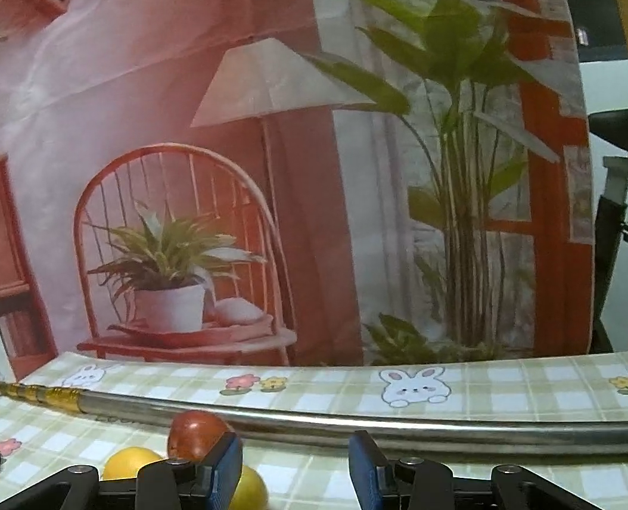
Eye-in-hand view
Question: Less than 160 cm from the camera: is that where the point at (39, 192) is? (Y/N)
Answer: Y

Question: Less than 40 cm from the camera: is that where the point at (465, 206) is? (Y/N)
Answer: N

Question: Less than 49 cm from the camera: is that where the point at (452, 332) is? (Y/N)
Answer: N

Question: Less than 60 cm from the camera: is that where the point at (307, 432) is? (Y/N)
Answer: Y

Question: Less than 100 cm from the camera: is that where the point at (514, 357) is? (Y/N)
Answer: Y

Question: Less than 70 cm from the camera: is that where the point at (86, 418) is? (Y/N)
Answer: Y

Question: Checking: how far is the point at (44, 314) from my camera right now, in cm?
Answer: 82.3 cm

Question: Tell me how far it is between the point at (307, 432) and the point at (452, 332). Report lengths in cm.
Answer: 39.4 cm

